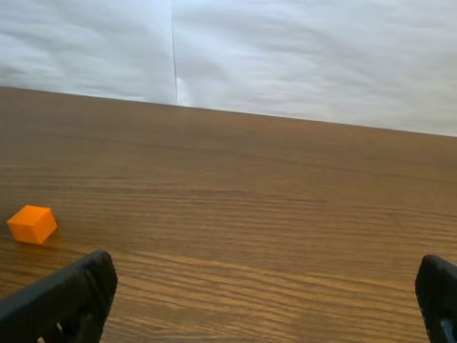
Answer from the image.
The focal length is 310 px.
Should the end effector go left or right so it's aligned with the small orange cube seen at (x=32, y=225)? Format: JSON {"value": "left"}
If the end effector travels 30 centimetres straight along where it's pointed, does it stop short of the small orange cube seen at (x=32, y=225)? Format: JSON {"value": false}
